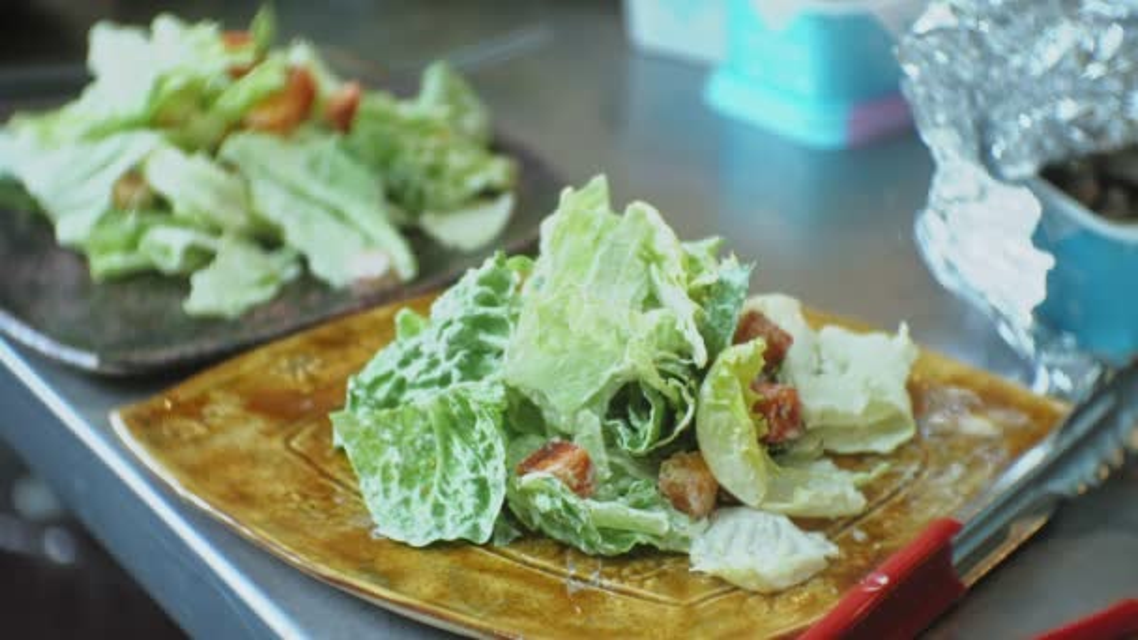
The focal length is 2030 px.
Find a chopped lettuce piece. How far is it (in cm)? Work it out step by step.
Pixel: (609, 324)
Edges: (590, 182), (629, 451)
Size in pixels = √((629 − 590)² + (451 − 182)²) = 272 px
True size ≈ 8.8 cm
Depth = focal length × true size ÷ size in pixels = 2030 × 8.8 ÷ 272 = 65.7 cm
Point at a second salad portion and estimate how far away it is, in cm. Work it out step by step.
Pixel: (624, 403)
Edges: (349, 392), (910, 420)
Size in pixels = √((910 − 349)² + (420 − 392)²) = 562 px
True size ≈ 18.1 cm
Depth = focal length × true size ÷ size in pixels = 2030 × 18.1 ÷ 562 = 65.4 cm
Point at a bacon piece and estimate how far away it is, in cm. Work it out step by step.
Pixel: (562, 465)
Edges: (530, 453), (592, 476)
Size in pixels = √((592 − 530)² + (476 − 453)²) = 66 px
True size ≈ 2.1 cm
Depth = focal length × true size ÷ size in pixels = 2030 × 2.1 ÷ 66 = 64.6 cm
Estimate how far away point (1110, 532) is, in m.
0.672
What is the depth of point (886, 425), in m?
0.687
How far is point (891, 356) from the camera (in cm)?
70.3
